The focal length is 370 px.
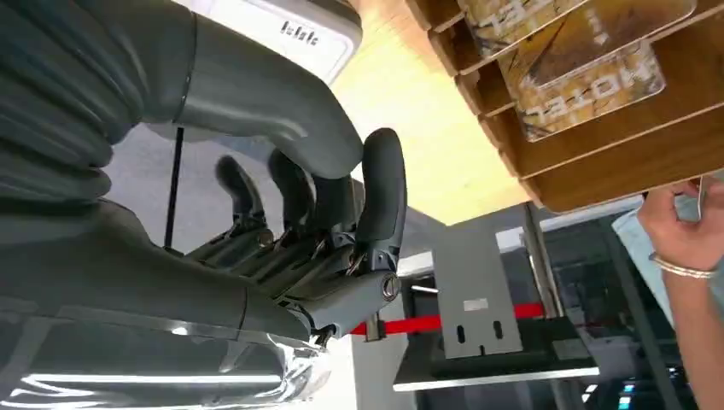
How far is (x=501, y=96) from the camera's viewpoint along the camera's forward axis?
0.615 ft

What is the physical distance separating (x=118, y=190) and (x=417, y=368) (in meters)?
1.816

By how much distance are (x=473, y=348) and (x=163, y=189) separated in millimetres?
1782

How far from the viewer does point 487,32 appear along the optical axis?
150mm

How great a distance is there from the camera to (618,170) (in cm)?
21.6

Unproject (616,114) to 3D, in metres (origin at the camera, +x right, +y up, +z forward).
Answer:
(0.133, 0.049, 0.192)

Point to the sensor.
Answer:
(290, 33)

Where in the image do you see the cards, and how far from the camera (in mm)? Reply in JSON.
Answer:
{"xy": [589, 73], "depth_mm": 161}

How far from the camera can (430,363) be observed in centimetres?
104.7

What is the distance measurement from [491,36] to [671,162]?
0.449 ft

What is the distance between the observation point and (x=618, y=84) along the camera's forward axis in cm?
15.7

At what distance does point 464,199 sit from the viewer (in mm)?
577

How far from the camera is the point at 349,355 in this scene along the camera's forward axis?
122.38 inches

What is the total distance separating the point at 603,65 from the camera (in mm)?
158

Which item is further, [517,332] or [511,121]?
[517,332]

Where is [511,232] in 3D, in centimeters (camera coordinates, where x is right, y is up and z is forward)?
(136.7, -22.8, 338.4)

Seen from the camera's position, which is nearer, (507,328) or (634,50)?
(634,50)

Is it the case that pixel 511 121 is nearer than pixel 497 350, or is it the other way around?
pixel 511 121

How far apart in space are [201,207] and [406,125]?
2177 millimetres
